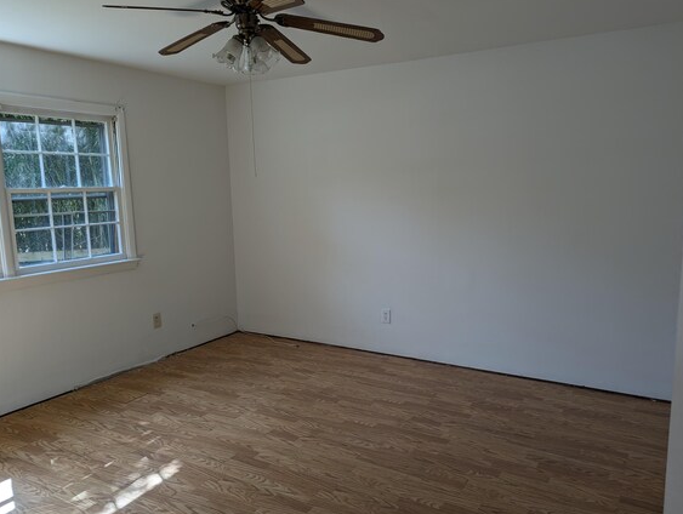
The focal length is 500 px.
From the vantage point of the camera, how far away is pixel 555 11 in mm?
2805

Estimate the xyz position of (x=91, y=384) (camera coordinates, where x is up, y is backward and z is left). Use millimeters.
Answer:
(-955, -3733, 1863)

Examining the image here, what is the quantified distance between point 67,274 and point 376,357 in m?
2.45

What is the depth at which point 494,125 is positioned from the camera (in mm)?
3638

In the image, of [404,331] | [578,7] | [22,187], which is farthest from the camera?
[404,331]

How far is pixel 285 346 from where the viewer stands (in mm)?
4597

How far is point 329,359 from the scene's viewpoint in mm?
4216

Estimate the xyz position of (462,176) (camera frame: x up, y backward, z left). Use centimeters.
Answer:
(61, -380, -92)

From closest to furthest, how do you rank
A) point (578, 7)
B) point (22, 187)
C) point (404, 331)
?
1. point (578, 7)
2. point (22, 187)
3. point (404, 331)

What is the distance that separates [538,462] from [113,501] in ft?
6.89

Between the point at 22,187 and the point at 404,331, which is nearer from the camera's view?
the point at 22,187

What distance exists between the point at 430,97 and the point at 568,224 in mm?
1388

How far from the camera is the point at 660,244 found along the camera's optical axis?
3.19m

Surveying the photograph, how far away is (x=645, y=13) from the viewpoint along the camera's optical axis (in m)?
2.86

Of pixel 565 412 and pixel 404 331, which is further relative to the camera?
pixel 404 331

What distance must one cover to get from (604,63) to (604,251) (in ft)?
3.98

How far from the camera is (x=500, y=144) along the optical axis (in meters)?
3.63

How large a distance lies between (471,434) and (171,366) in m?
2.48

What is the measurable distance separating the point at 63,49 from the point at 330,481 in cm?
319

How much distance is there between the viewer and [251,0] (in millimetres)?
2107

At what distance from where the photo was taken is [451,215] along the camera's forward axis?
12.7 ft

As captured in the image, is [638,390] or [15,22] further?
[638,390]

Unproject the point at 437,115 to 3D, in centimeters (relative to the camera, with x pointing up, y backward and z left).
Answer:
(107, -384, -73)
